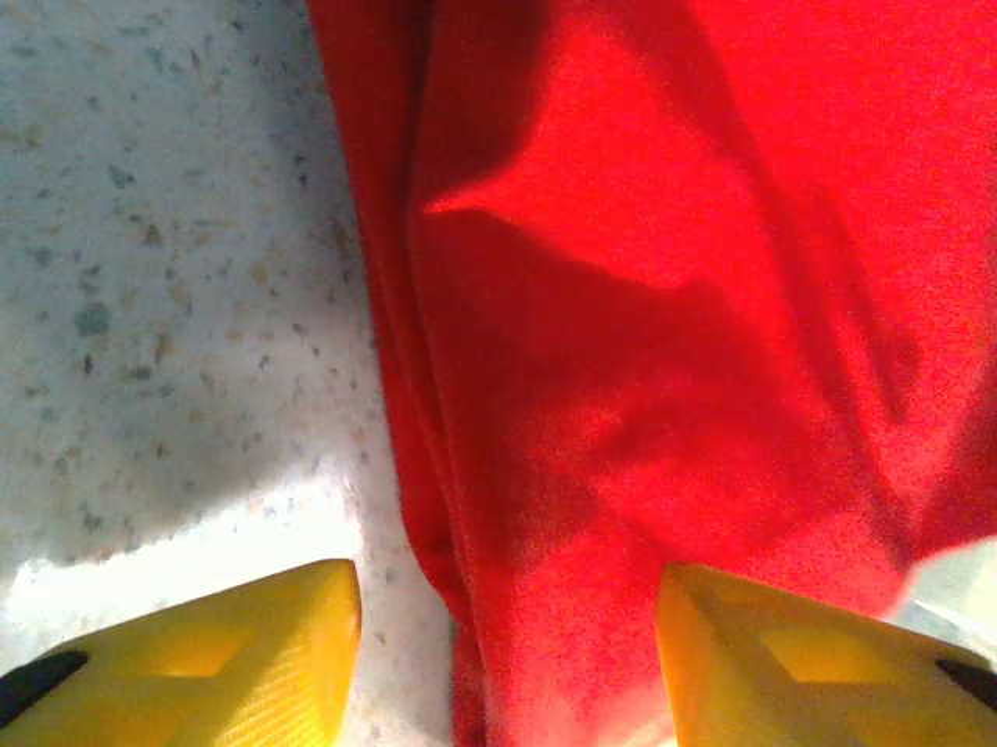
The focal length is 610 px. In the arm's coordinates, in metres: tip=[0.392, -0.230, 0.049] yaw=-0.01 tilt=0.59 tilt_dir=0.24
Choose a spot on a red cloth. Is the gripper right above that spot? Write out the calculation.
Red cloth: pixel (676, 241)
Going straight down, the gripper lands at: (480, 567)
Offset right in the picture ≈ 0.046 m
Offset up in the picture ≈ 0.048 m
Picture right, in the arm's axes = (cos(yaw), sin(yaw)) = (cos(-0.01), sin(-0.01)) = (1.000, -0.010)
Picture up, in the arm's axes = (-sin(yaw), cos(yaw)) = (0.010, 1.000)
Move = offset right × picture right + offset up × picture up = 0.046 × (1.000, -0.010) + 0.048 × (0.010, 1.000) = (0.046, 0.048) m
Target = tip + move = (0.392, -0.230) + (0.046, 0.048) = (0.438, -0.182) m
Distance to move = √(0.046² + 0.048²) = 0.066 m
Lined up (within 0.02 m)? 0.066 ≥ 0.02, so no
